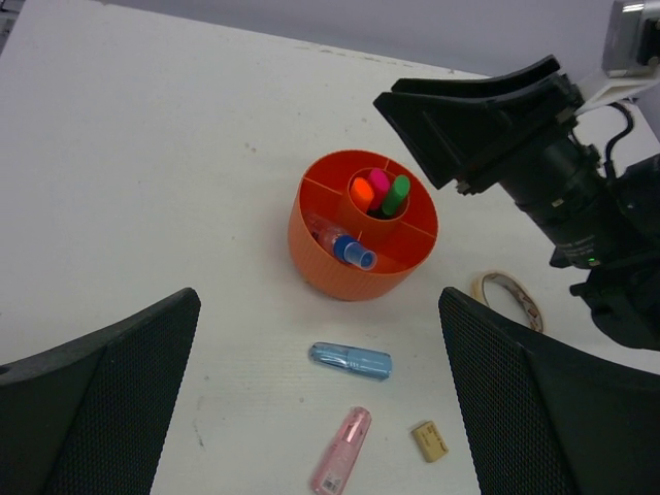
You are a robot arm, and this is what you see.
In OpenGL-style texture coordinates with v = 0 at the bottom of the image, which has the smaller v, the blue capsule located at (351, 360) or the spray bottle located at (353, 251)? The blue capsule
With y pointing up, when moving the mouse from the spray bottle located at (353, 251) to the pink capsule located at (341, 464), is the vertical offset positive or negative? Negative
